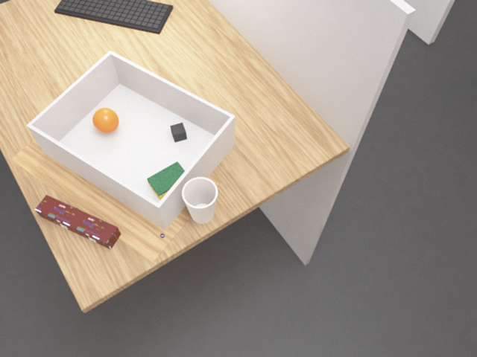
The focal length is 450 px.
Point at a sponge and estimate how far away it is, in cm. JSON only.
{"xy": [165, 179], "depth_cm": 111.5}
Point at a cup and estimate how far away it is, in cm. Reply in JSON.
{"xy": [200, 197], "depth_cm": 109.0}
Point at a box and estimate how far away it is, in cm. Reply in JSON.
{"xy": [78, 222], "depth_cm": 104.3}
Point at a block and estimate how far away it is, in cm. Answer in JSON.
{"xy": [178, 132], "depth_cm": 117.9}
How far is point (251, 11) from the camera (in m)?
1.30
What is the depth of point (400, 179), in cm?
222.2
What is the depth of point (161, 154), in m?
1.19
